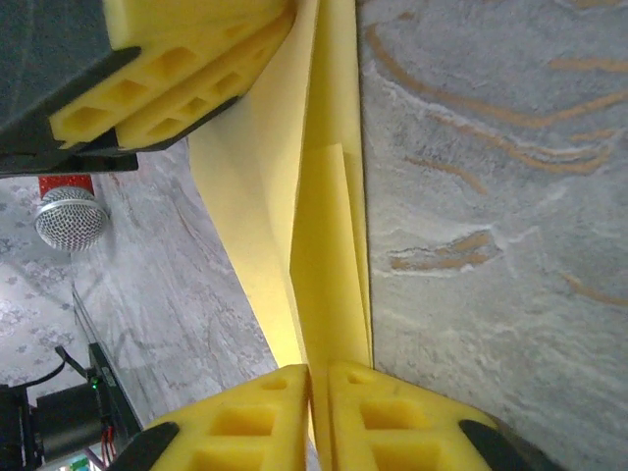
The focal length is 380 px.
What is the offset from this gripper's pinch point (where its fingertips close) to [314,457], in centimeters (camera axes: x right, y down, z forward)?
(-0.1, 3.2, 2.2)

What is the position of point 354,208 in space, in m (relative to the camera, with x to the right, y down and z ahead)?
(0.009, -0.006, 0.089)

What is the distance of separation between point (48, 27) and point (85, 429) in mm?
418

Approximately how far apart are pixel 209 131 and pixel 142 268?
0.147 m

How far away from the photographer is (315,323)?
0.320 feet

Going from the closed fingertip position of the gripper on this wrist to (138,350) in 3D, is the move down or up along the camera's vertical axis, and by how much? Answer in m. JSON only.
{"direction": "down", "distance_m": 0.053}

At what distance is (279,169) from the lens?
0.107 meters

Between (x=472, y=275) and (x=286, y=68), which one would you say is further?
(x=286, y=68)

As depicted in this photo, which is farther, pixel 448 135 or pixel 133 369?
pixel 133 369

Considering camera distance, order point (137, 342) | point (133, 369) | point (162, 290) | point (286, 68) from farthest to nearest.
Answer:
point (133, 369) > point (137, 342) > point (162, 290) > point (286, 68)

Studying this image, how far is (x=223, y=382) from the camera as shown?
0.167 meters

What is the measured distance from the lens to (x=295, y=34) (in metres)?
0.094

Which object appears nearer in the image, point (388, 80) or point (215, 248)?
point (388, 80)

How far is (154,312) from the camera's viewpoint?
0.802ft

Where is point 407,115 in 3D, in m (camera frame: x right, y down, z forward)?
(0.018, -0.024, 0.076)

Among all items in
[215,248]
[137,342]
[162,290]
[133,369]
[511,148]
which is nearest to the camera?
[511,148]

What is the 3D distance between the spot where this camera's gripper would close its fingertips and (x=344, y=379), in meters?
0.015

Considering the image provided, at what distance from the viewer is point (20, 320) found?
0.600 m

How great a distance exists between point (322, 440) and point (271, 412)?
33 millimetres

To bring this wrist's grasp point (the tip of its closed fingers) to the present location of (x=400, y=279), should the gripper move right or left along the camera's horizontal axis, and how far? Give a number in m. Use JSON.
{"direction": "right", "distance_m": 0.017}

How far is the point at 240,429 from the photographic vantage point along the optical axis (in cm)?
7.3

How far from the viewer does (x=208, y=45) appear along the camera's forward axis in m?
0.083

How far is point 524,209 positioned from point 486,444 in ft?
0.120

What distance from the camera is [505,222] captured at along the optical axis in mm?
63

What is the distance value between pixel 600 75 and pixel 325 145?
2.15 inches

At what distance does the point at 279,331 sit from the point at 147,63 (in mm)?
83

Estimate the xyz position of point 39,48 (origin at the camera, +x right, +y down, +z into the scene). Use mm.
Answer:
(-50, -34, 69)
